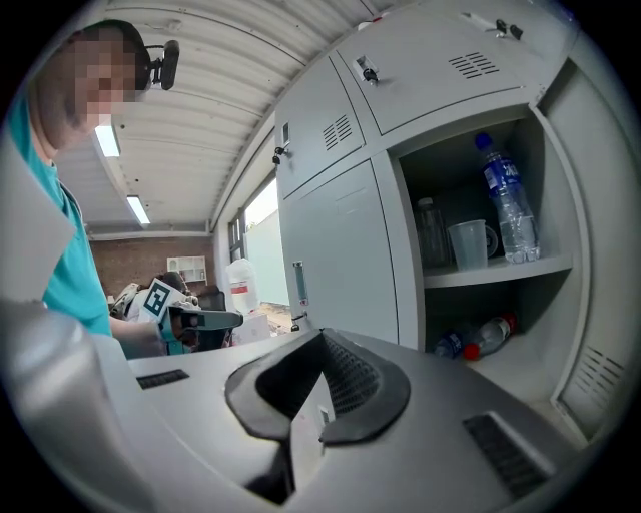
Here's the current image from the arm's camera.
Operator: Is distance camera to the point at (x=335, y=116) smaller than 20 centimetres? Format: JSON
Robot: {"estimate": false}
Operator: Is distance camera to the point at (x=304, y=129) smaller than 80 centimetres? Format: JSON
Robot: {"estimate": true}
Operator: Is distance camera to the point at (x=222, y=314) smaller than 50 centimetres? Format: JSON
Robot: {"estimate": true}
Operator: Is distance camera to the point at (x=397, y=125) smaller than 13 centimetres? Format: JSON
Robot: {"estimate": false}
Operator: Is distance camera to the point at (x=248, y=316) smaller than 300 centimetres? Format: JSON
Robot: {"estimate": true}
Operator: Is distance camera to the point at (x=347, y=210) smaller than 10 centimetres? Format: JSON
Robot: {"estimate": false}
